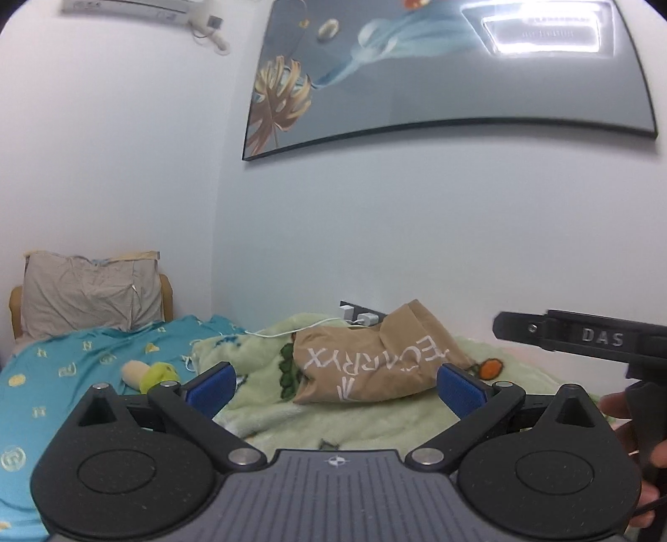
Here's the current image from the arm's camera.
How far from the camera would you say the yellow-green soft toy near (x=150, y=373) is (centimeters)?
70.3 cm
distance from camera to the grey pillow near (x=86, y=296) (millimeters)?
991 mm
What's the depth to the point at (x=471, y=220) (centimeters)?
69.2 cm
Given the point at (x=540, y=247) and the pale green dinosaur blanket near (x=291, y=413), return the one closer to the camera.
the pale green dinosaur blanket near (x=291, y=413)
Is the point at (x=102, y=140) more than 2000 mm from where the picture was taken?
no
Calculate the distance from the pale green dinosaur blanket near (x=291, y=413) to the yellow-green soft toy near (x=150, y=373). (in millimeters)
492 mm
